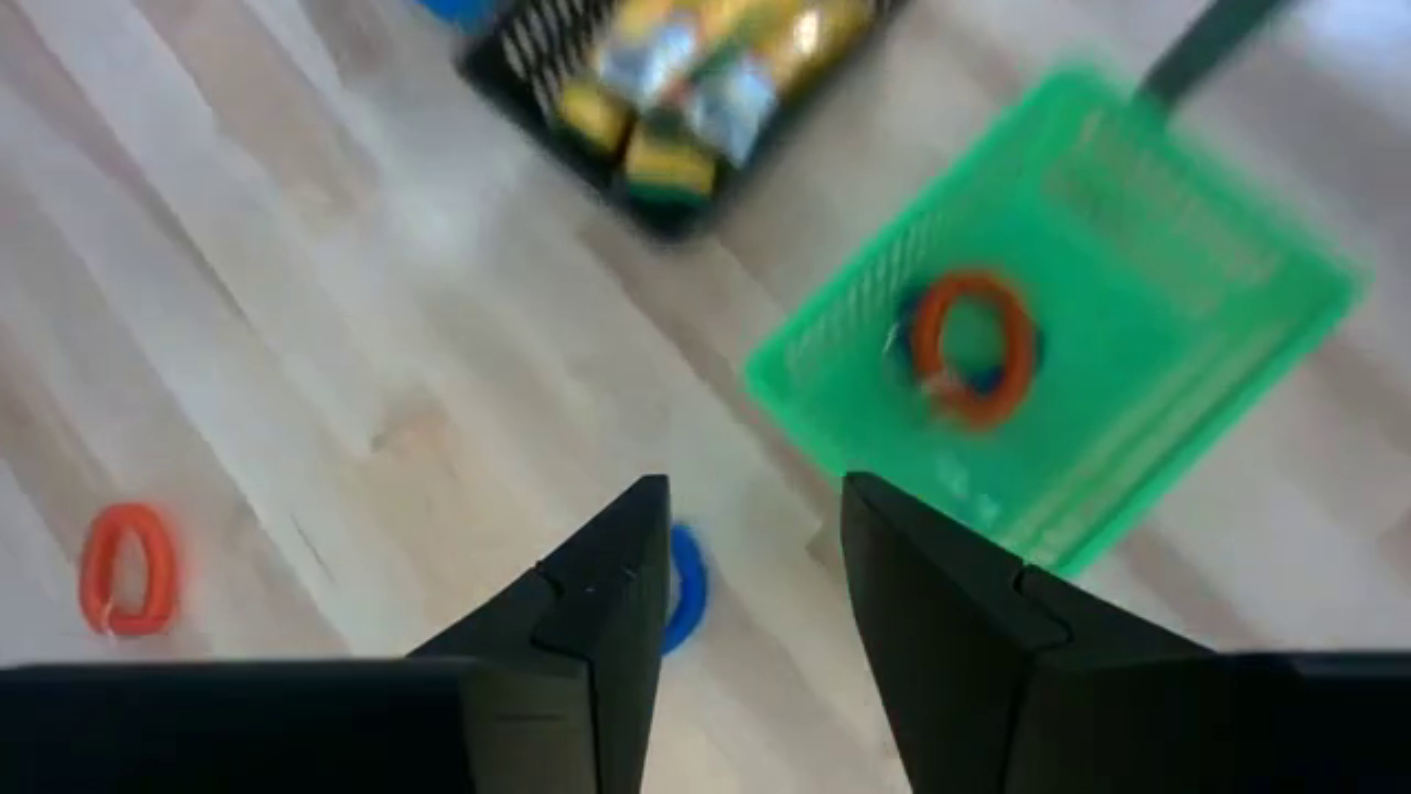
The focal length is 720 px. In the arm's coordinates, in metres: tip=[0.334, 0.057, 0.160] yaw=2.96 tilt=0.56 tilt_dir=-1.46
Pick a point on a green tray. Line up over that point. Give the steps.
Green tray: pixel (1182, 287)
Spot straight below the gripper: (808, 520)
Gap right in the picture ≈ 0.136 m
Gap up in the picture ≈ 0.081 m
Picture right, in the arm's axes = (cos(yaw), sin(yaw)) = (cos(2.96), sin(2.96)) = (-0.984, 0.181)
Picture up, in the arm's axes = (-sin(yaw), cos(yaw)) = (-0.181, -0.984)
Move = gap right × picture right + gap up × picture up = 0.136 × (-0.984, 0.181) + 0.081 × (-0.181, -0.984) = (-0.148, -0.055) m
Goal = tip + move = (0.334, 0.057) + (-0.148, -0.055) = (0.186, 0.002) m
Length of the move = √((-0.148)² + (-0.055)²) = 0.158 m
Lined up before moving (within 0.02 m)? 0.158 ≥ 0.02, so no
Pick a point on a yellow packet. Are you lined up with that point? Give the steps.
Yellow packet: pixel (728, 106)
Spot straight below the gripper: (808, 520)
Gap right in the picture ≈ -0.024 m
Gap up in the picture ≈ 0.148 m
Picture right, in the arm's axes = (cos(yaw), sin(yaw)) = (cos(2.96), sin(2.96)) = (-0.984, 0.181)
Picture up, in the arm's axes = (-sin(yaw), cos(yaw)) = (-0.181, -0.984)
Move = gap right × picture right + gap up × picture up = -0.024 × (-0.984, 0.181) + 0.148 × (-0.181, -0.984) = (-0.003, -0.150) m
Goal = tip + move = (0.334, 0.057) + (-0.003, -0.150) = (0.331, -0.093) m
Length of the move = √((-0.003)² + (-0.150)²) = 0.150 m
Lined up (within 0.02 m)? 0.150 ≥ 0.02, so no
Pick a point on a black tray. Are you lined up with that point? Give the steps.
Black tray: pixel (516, 65)
Spot straight below the gripper: (808, 520)
Gap right in the picture ≈ -0.103 m
Gap up in the picture ≈ 0.169 m
Picture right, in the arm's axes = (cos(yaw), sin(yaw)) = (cos(2.96), sin(2.96)) = (-0.984, 0.181)
Picture up, in the arm's axes = (-sin(yaw), cos(yaw)) = (-0.181, -0.984)
Move = gap right × picture right + gap up × picture up = -0.103 × (-0.984, 0.181) + 0.169 × (-0.181, -0.984) = (0.071, -0.185) m
Goal = tip + move = (0.334, 0.057) + (0.071, -0.185) = (0.405, -0.128) m
Length of the move = √(0.071² + (-0.185)²) = 0.198 m
Lined up (within 0.02 m)? 0.198 ≥ 0.02, so no
